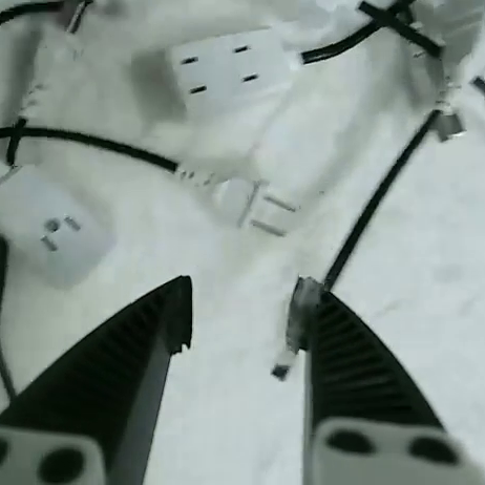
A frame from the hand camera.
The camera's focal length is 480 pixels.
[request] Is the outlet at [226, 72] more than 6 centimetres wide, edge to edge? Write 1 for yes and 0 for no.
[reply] 0
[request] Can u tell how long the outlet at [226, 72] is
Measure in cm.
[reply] 4.9 centimetres.
